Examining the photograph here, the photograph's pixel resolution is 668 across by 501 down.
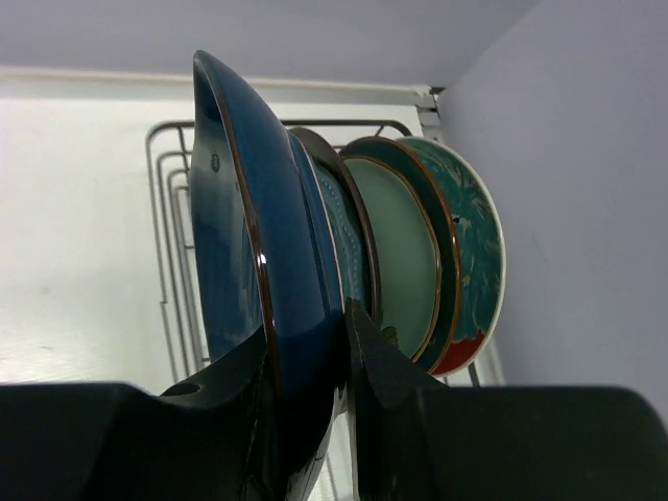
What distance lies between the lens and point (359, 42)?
47.7 cm

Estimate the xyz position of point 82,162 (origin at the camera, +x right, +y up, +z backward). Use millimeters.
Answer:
(-252, 91, -407)

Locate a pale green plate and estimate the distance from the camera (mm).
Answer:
(401, 251), 280 mm

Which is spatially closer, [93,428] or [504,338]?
[93,428]

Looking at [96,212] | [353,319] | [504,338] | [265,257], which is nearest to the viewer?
[265,257]

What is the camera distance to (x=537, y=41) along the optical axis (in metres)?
0.47

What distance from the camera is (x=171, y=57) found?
0.44 m

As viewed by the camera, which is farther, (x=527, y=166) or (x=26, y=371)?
(x=527, y=166)

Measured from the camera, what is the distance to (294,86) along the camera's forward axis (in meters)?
0.53

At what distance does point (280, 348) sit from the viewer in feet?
0.32

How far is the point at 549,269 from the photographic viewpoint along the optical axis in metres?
0.49

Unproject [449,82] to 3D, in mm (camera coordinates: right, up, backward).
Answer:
(166, 251, -603)

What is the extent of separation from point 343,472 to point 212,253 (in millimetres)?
318

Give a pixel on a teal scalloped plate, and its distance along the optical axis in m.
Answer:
(350,240), 0.253 m

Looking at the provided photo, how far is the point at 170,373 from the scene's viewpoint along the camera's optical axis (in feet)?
1.27

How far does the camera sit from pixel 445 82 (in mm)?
602

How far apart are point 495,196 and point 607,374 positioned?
0.25m

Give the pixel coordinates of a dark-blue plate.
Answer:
(234, 231)

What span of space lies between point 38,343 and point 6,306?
0.138ft

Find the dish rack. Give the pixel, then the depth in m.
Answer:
[167, 240], 0.417 m

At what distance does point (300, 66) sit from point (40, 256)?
1.140ft
